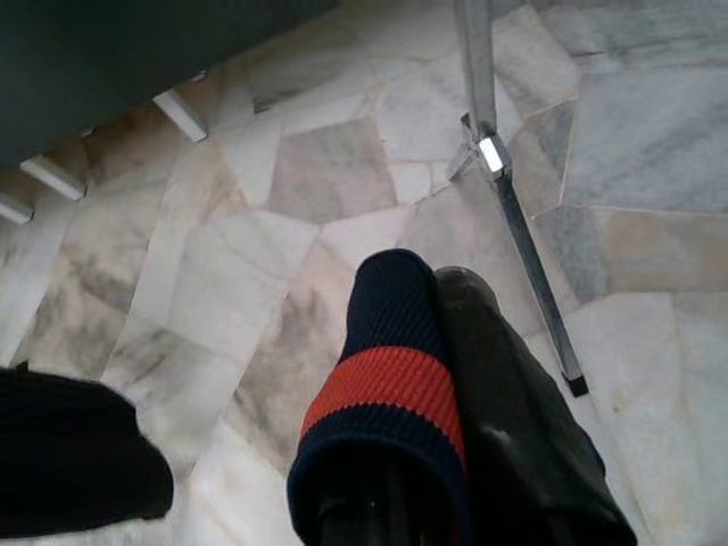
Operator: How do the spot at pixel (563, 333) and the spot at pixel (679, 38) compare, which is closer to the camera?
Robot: It looks like the spot at pixel (563, 333) is nearer.
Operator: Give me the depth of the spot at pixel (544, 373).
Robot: That's 6.7 cm.
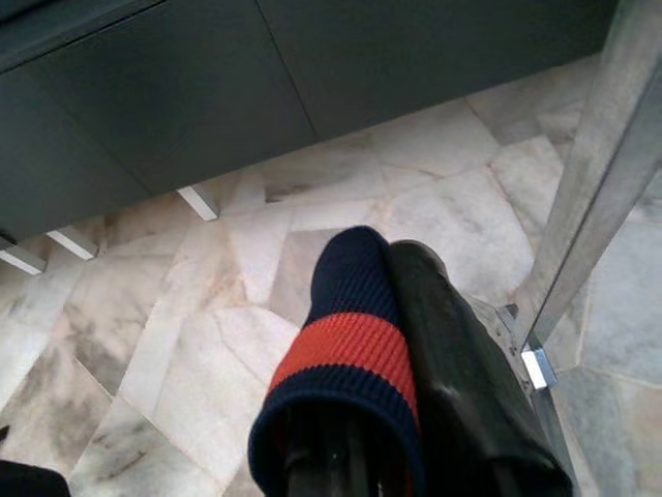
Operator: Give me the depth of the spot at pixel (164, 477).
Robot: That's 77.8 cm.
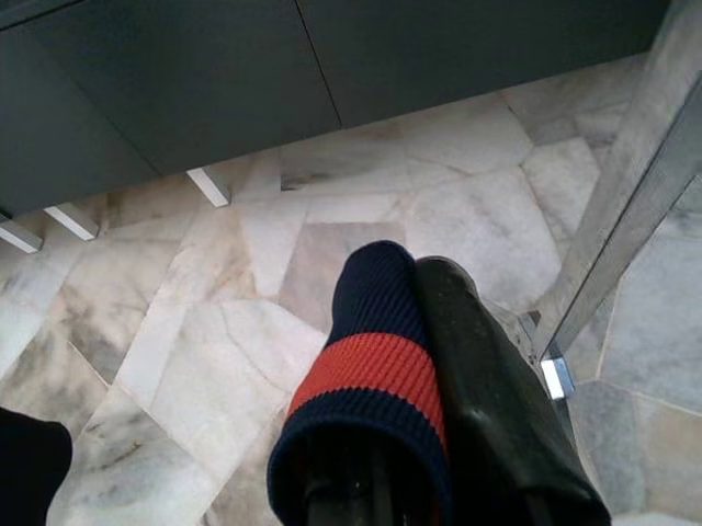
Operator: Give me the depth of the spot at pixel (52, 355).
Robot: That's 100.9 cm.
